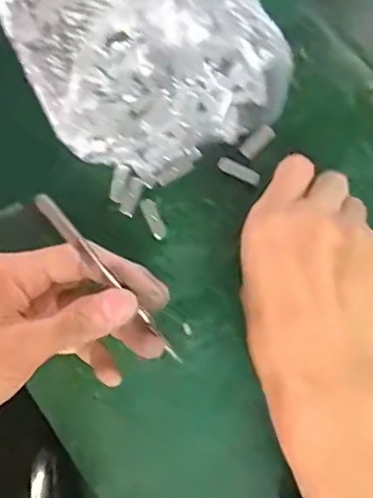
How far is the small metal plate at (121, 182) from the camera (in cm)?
37.3
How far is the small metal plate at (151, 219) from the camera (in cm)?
37.2
